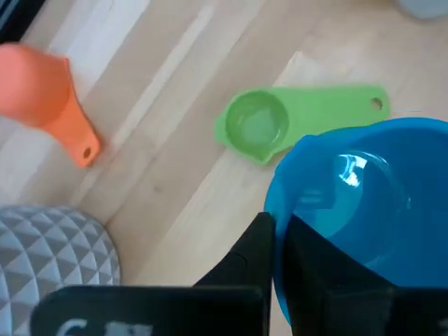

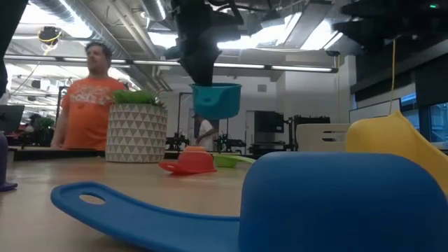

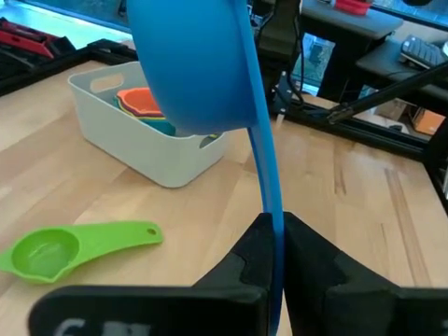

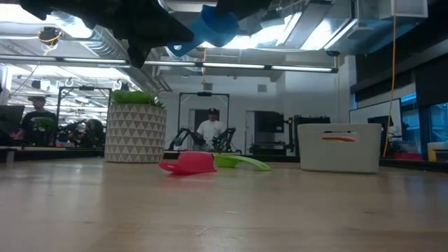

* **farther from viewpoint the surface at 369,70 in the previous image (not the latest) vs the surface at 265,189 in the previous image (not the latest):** surface at 369,70 in the previous image (not the latest)
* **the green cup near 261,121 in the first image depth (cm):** 23.9
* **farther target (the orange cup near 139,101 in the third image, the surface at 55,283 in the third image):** orange cup near 139,101 in the third image
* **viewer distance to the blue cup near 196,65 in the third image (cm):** 9.0
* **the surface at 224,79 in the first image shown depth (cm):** 26.0
